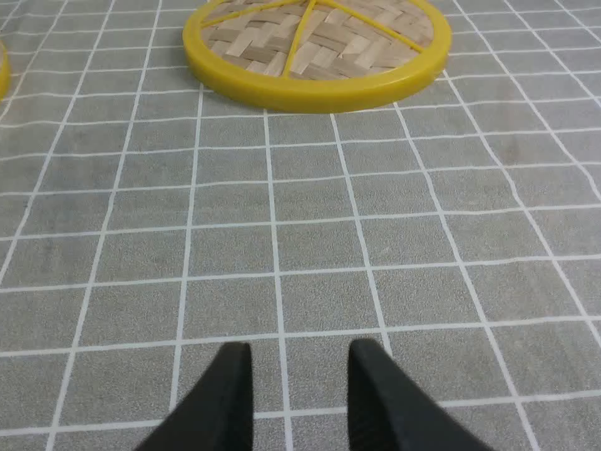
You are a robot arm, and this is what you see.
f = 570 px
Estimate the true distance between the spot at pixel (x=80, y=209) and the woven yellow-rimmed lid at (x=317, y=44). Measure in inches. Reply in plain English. The straight-line distance between the spot at pixel (x=80, y=209) and the woven yellow-rimmed lid at (x=317, y=44) is 8.8 inches.
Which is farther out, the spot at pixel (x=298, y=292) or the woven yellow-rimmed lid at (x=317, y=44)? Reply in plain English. Depth comparison of the spot at pixel (x=298, y=292) and the woven yellow-rimmed lid at (x=317, y=44): the farther is the woven yellow-rimmed lid at (x=317, y=44).
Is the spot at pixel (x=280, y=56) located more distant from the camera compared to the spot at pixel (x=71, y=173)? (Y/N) Y
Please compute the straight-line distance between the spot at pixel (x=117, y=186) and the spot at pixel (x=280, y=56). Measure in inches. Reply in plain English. A string stretched from the spot at pixel (x=117, y=186) to the spot at pixel (x=280, y=56) would measure 6.6 inches.
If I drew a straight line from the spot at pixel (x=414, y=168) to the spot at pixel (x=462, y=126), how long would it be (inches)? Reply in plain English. The spot at pixel (x=414, y=168) and the spot at pixel (x=462, y=126) are 2.5 inches apart.
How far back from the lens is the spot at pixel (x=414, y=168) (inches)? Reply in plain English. The distance from the camera to the spot at pixel (x=414, y=168) is 14.5 inches.
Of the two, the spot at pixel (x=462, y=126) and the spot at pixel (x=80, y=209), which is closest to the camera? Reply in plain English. Of the spot at pixel (x=462, y=126) and the spot at pixel (x=80, y=209), the lower depth value goes to the spot at pixel (x=80, y=209).
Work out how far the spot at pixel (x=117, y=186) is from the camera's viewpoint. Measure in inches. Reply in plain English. Looking through the camera, the spot at pixel (x=117, y=186) is about 14.0 inches away.
